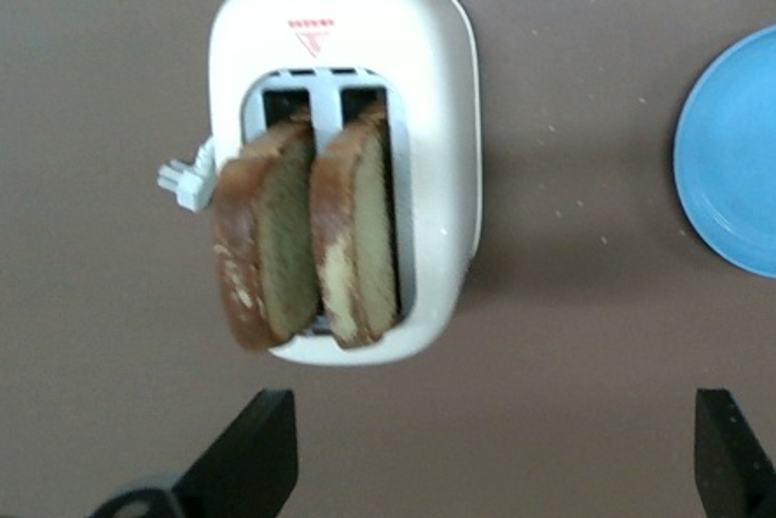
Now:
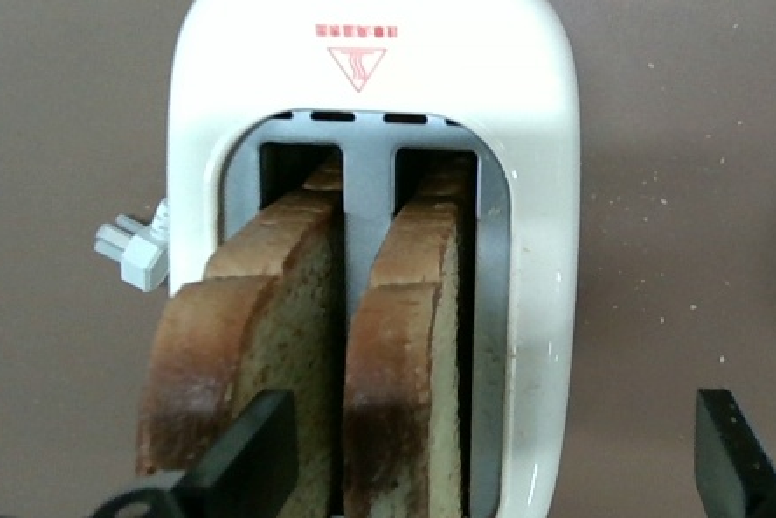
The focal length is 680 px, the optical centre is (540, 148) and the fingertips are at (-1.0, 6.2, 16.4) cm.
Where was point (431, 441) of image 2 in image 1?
[355, 226]
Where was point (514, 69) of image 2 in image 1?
[403, 38]
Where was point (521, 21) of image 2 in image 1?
[405, 12]
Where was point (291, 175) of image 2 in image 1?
[282, 111]
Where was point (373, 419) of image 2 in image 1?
[323, 210]
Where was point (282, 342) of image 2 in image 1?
[281, 193]
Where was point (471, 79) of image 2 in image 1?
[378, 46]
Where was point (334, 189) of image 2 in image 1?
[307, 118]
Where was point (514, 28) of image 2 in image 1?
[401, 15]
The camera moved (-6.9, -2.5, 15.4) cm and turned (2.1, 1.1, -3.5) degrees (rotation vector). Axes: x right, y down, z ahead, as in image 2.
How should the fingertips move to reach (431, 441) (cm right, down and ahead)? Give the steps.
Match in image 1: (355, 226)
Lens distortion: small
Corrected for the turn = (355, 226) rotated by (-2.1, -1.1, 3.5) degrees = (335, 240)
Parallax in y = 240 - 441 = -201 px
Pixels from centre = 240 - 148 = 92 px
Depth = (focal length * move down - pixels from centre * move ahead) / parallax = (680 * (-2.5) - 92 * 15.4) / (-201) = (-1700 - 1416.8) / (-201) = -3116.8 / (-201) = 15.5 cm
Right of the camera = (x - centre x) * depth / focal length = (431 - 540) * 15.5 / 680 = -2.5 cm
Down from the camera = (y - centre y) * depth / focal length = (441 - 148) * 15.5 / 680 = 6.7 cm
Offset = (right, down, depth) - fingertips = (-2.5, 6.7, 15.5) - (-1.0, 6.2, 16.4) = (-1.5, 0.5, -0.9) cm
Between the fingers? yes
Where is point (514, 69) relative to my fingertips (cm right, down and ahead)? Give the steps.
Match in image 1: (403, 38)
Lens distortion: small
Corrected for the turn = (403, 38) rotated by (-2.1, -1.1, 3.5) degrees = (396, 55)
Parallax in x = 396 - 514 = -118 px
Pixels from centre = 396 - 540 = -144 px
Depth = (focal length * move right - pixels from centre * move ahead) / parallax = (680 * (-6.9) - (-144) * 15.4) / (-118) = (-4692 - (-2217.6)) / (-118) = -2474.4 / (-118) = 21.0 cm
Right of the camera = (x - centre x) * depth / focal length = (514 - 540) * 21.0 / 680 = -0.8 cm
Down from the camera = (y - centre y) * depth / focal length = (69 - 148) * 21.0 / 680 = -2.4 cm
Offset = (right, down, depth) - fingertips = (-0.8, -2.4, 21.0) - (-1.0, 6.2, 16.4) = (0.2, -8.6, 4.6) cm
Between the fingers? no
